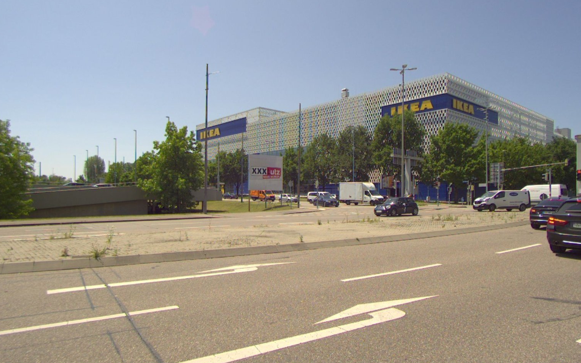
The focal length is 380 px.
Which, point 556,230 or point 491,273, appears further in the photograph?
point 556,230

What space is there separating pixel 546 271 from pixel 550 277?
0.54 m

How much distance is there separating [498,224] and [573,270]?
10.8 m

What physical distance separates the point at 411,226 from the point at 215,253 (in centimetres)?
890

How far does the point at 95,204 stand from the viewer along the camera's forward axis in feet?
106

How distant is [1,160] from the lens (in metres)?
23.9

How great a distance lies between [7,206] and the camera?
1006 inches

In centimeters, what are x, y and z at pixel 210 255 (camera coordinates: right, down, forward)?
(-192, 171, 890)

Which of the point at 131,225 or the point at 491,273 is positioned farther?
the point at 131,225

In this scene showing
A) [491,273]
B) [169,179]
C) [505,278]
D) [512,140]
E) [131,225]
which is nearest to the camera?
[505,278]

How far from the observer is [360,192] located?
5339cm

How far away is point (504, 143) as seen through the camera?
2977 inches

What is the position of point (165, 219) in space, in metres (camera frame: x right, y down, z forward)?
(-8.36, 2.45, 24.72)

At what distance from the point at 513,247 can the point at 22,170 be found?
29.2m

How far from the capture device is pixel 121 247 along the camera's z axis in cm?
929

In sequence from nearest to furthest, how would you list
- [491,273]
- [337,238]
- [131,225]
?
1. [491,273]
2. [337,238]
3. [131,225]

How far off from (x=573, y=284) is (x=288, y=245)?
6.01 meters

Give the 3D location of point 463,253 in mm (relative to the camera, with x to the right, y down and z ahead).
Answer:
(4329, 1734, 9721)

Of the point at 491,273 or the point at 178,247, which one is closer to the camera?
the point at 491,273

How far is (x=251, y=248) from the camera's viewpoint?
9.56 m

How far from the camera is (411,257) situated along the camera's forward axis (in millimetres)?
9105

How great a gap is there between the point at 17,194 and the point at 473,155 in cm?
7055

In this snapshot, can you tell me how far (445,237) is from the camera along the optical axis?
1308 cm
